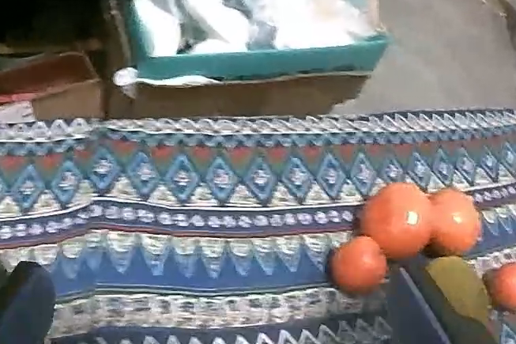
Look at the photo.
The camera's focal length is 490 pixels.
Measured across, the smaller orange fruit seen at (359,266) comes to five centimetres.
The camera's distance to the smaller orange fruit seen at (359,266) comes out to thirty-seven centimetres.
